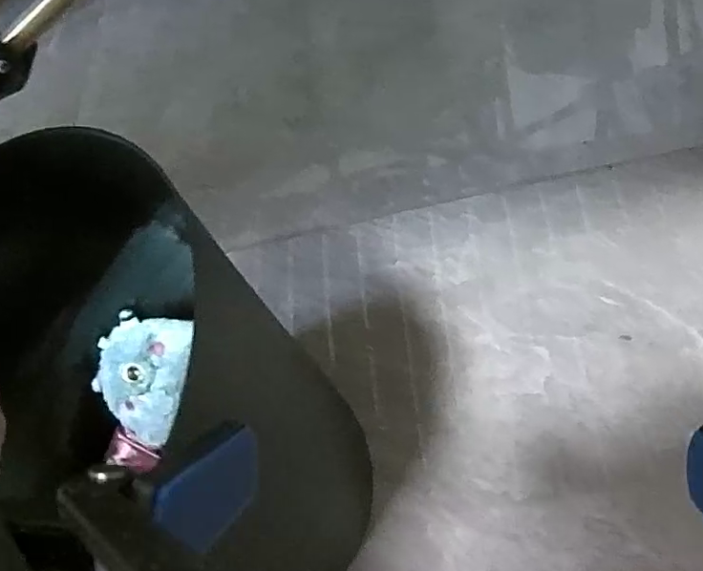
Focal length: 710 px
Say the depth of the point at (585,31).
60 cm.
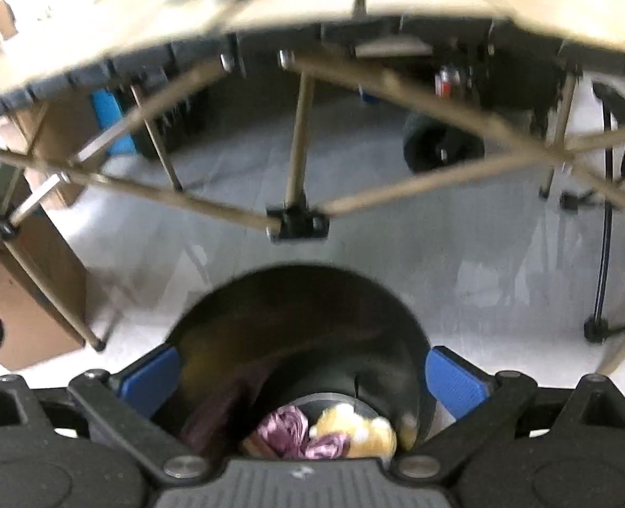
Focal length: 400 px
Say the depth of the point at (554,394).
8 cm.
